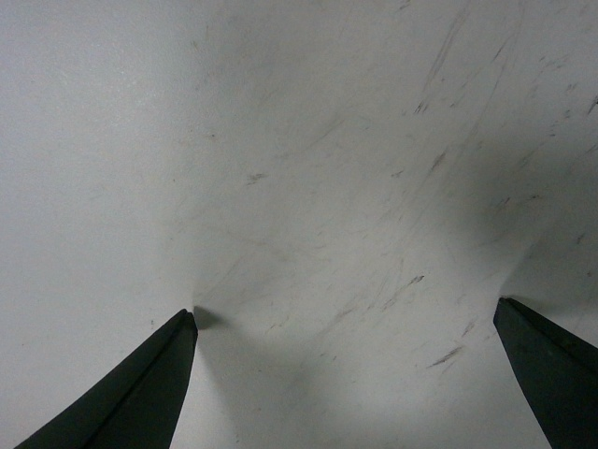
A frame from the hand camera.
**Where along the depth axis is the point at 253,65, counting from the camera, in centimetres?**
8.4 cm

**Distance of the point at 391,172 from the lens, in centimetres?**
9.2 cm

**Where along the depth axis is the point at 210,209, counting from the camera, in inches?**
3.7 in

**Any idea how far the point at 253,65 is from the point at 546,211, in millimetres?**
80 mm

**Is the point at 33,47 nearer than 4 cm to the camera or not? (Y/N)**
N

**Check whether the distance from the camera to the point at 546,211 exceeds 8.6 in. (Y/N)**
N

